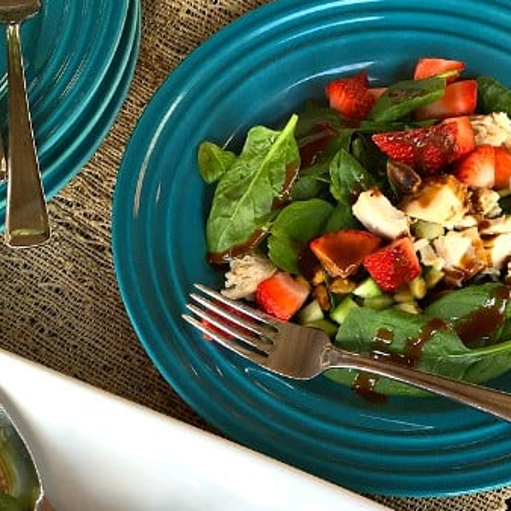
<question>Tell me the actual length of the strawberry half at (x=428, y=144).
[A] 0.8 in
[B] 5.9 in
[C] 1.6 in
[D] 3.1 in</question>
<answer>[C] 1.6 in</answer>
<question>Give me the depth of the fork at (x=11, y=12).
[A] 94.0 in
[B] 26.8 in
[C] 61.9 in
[D] 40.8 in</question>
<answer>[B] 26.8 in</answer>
